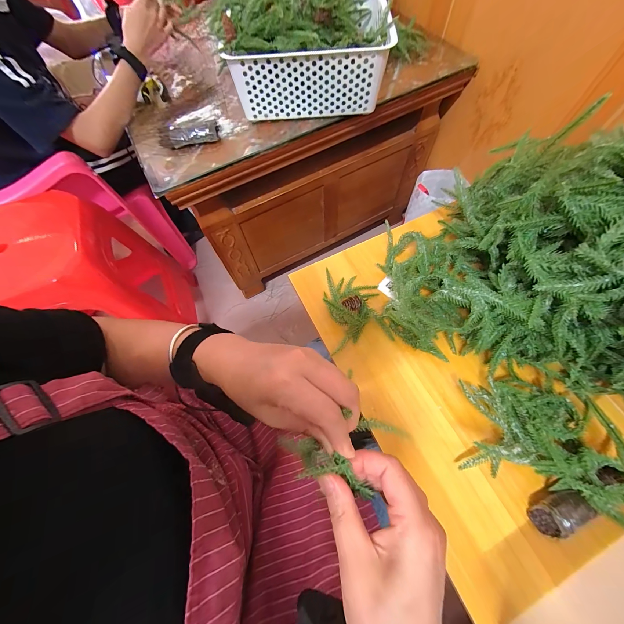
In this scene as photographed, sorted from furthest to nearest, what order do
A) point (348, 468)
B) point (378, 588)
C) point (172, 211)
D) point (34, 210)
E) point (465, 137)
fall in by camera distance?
point (172, 211) → point (465, 137) → point (34, 210) → point (348, 468) → point (378, 588)

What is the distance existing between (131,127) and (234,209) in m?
0.266

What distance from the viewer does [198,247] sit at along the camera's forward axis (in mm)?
1160

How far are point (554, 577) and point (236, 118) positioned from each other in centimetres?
86.7

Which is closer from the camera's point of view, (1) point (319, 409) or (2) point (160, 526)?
(1) point (319, 409)

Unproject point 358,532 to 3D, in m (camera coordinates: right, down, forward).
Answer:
(0.028, 0.135, 0.162)

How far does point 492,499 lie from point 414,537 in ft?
0.784

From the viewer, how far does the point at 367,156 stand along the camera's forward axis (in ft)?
2.374

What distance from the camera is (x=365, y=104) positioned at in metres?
0.535

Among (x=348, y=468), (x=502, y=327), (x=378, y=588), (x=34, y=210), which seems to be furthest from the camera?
(x=34, y=210)

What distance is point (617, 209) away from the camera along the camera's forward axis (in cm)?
24.1

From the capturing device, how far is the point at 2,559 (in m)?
0.230

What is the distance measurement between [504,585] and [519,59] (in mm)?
902

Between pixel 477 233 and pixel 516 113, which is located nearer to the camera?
pixel 477 233

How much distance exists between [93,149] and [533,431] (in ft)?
3.026

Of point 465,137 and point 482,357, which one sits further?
point 465,137

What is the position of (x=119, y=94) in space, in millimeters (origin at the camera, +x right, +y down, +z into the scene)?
(-448, -505, 611)

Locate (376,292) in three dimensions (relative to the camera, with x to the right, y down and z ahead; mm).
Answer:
(101, -30, 413)

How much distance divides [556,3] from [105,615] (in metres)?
1.062

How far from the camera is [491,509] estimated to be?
0.302 metres

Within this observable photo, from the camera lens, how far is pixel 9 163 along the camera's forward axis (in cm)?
61.1

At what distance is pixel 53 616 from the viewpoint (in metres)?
0.217

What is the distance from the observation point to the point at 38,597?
0.223 m
